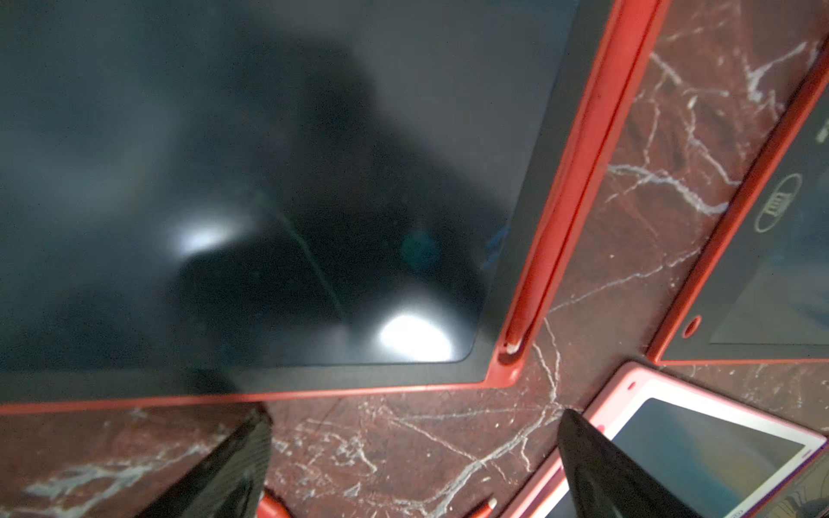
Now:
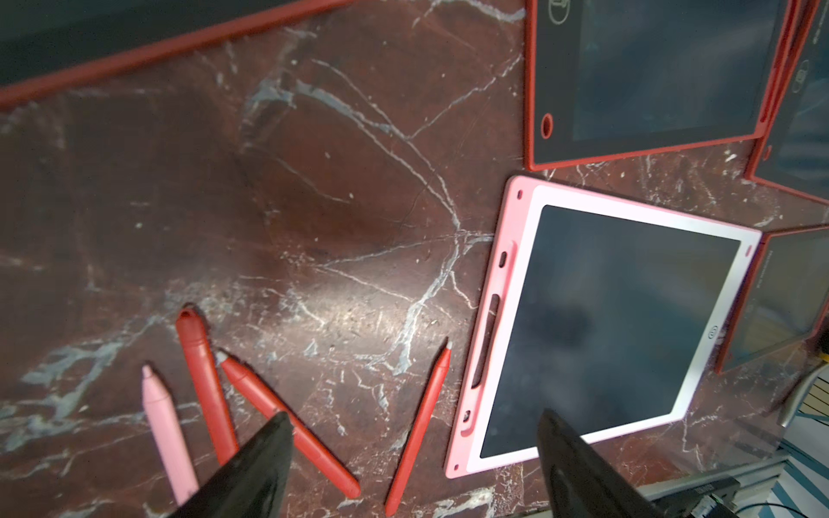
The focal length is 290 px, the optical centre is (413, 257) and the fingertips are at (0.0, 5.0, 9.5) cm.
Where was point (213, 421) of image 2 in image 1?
out of view
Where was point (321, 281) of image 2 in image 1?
[391, 433]
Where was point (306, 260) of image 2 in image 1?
[384, 413]
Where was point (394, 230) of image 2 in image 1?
[488, 395]
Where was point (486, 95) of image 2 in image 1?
[644, 282]
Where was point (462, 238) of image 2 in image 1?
[551, 410]
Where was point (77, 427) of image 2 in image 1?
out of view
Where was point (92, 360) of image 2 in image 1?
[111, 480]
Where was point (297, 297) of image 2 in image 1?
[359, 444]
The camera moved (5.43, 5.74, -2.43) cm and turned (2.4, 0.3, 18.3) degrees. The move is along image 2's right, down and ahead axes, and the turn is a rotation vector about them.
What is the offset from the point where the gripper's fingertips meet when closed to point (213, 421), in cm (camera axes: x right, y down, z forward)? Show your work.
Same point in image 1: out of view, so can't triangulate
Estimated depth ≈ 12.9 cm
Right of the camera ≈ -9.0 cm
Down from the camera ≈ 6.8 cm
Offset = (right, down, depth) - fingertips = (-9.0, 6.8, 12.9) - (0.0, 5.0, 9.5) = (-9.0, 1.8, 3.4) cm
Between the fingers? no
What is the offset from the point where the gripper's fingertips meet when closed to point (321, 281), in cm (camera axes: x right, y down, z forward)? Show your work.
Same point in image 1: (391, 433)
Lens distortion: small
With the camera's turn undone = (391, 433) rotated by (-2.4, -0.3, -18.3) degrees = (449, 448)
Parallax in y = 448 - 281 = 167 px
Pixels from centre = 448 - 257 = 191 px
Depth = (focal length × move down - pixels from centre × move ahead) / parallax = (290 × 5.74 - 191 × (-2.43)) / 167 = (1664.6 - (-464.13)) / 167 = 2128.73 / 167 = 12.7 cm
Right of the camera = (x - centre x) × depth / focal length = (321 - 413) × 12.7 / 290 = -4.0 cm
Down from the camera = (y - centre y) × depth / focal length = (281 - 257) × 12.7 / 290 = 1.1 cm
Offset = (right, down, depth) - fingertips = (-4.0, 1.1, 12.7) - (0.0, 5.0, 9.5) = (-4.0, -3.9, 3.2) cm
Between the fingers? no
